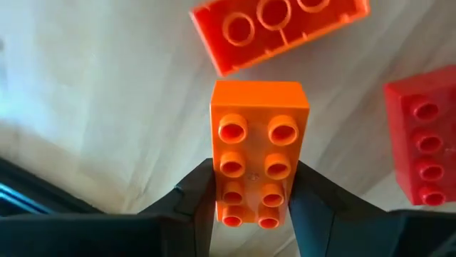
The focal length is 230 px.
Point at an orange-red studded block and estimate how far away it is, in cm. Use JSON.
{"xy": [258, 109], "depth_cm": 7.2}
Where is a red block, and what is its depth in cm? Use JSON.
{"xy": [420, 96], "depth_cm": 9.6}
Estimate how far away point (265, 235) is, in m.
0.185
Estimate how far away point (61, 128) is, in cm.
18.0
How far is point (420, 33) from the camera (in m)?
0.102
